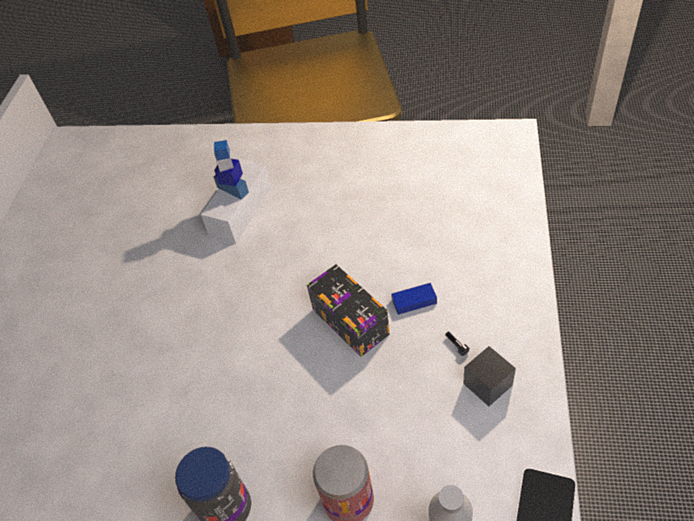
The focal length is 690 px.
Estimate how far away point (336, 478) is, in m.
0.896
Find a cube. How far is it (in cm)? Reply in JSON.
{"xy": [221, 149], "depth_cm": 122.4}
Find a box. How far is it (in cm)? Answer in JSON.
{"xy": [349, 309], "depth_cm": 110.5}
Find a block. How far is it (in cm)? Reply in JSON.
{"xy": [230, 174], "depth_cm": 126.0}
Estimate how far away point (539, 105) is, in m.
2.434
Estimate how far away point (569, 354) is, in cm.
180.4
